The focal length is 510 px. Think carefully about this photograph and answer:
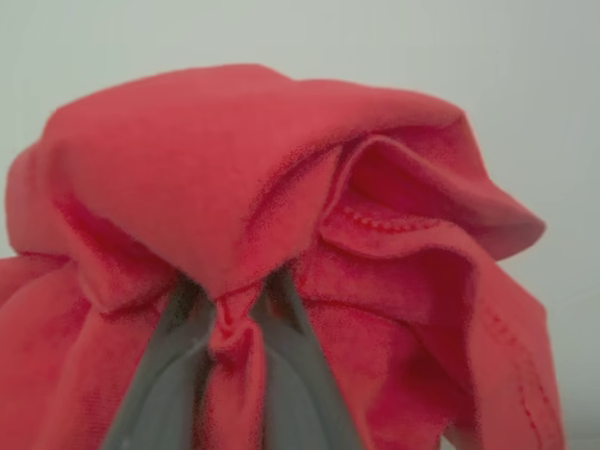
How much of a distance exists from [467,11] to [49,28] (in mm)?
370

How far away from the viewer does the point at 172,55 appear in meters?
0.449

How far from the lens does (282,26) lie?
0.457m

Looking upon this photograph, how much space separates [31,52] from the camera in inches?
16.82

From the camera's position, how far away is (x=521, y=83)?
0.508 m

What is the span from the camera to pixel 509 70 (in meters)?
0.502

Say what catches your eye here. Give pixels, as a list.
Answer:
- red garment (224, 158)

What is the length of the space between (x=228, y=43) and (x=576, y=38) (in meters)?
0.317

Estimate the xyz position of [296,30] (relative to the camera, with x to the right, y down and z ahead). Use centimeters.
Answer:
(-0.4, -17.3, 46.0)

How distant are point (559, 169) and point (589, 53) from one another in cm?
10.9

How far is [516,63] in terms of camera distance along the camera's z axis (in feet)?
1.642

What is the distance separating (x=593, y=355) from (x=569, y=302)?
88 mm

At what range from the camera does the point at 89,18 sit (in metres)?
0.427

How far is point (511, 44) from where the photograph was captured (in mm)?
494

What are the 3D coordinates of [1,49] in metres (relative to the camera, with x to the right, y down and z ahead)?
(-0.265, -0.158, 0.421)
